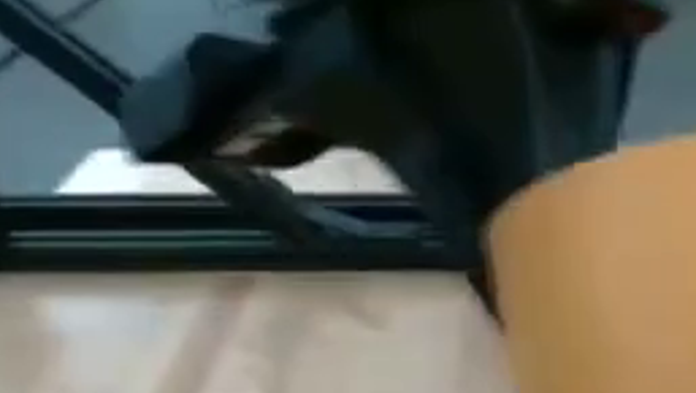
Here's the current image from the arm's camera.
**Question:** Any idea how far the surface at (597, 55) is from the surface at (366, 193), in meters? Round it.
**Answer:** Around 0.46m.

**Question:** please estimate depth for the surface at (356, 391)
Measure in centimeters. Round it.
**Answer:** The camera is 47cm from the surface at (356, 391).

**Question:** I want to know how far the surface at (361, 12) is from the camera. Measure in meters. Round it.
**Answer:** Around 0.18m.

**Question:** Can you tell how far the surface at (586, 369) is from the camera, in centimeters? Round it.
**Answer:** The camera is 13cm from the surface at (586, 369).

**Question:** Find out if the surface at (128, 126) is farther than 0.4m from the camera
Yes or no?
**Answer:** no

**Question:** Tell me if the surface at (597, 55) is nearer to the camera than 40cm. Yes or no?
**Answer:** yes

